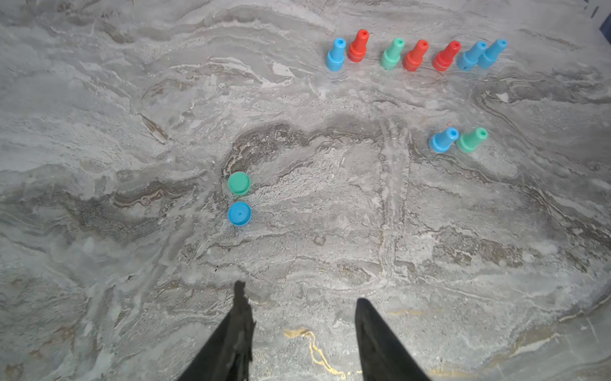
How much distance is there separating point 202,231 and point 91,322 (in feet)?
0.408

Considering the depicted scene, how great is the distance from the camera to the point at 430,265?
11.16 inches

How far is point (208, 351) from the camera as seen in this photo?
0.070 meters

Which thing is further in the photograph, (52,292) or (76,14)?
(76,14)

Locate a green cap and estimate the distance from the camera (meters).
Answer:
(239,183), 0.278 meters

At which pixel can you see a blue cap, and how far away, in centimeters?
[239,212], 26.7 centimeters

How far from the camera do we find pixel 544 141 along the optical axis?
13.98 inches

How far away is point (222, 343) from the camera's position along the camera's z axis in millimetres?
72

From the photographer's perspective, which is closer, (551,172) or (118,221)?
(118,221)

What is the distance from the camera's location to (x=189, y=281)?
0.248 metres

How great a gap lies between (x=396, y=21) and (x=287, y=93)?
0.794 feet

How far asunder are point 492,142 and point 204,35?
45.3 cm

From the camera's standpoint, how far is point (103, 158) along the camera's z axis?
0.895 ft

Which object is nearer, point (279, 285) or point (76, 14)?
point (279, 285)

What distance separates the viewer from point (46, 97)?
0.285 meters

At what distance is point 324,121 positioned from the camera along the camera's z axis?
0.322 meters

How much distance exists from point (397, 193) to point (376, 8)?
0.317 meters

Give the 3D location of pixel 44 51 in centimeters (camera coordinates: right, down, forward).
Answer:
(-35.1, -17.5, 30.3)

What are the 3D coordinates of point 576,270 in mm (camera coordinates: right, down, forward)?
(343, 95, 303)
